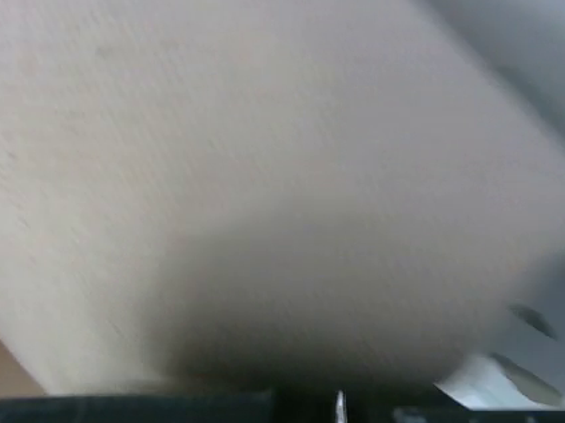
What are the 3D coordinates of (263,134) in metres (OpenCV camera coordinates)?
(-0.002, -0.010, 0.070)

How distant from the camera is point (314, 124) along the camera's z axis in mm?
67

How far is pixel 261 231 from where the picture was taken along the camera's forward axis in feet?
0.244

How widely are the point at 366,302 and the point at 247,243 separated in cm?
1.9

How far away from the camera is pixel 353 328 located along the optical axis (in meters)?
0.075

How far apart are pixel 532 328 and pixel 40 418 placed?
9.3 cm

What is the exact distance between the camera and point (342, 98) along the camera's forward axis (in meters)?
0.066

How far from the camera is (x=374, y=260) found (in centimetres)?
7.1

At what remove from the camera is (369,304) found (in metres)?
0.073

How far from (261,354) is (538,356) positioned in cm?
6.3

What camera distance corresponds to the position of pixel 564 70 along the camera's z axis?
0.192ft

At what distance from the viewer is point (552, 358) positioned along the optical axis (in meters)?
0.102

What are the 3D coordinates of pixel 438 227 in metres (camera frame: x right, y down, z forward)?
(0.021, 0.002, 0.068)

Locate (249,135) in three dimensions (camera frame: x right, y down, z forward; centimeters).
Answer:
(-0.4, -1.0, 7.0)

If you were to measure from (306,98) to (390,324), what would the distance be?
33mm

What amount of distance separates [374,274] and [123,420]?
0.146 feet

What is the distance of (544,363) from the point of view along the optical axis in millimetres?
105
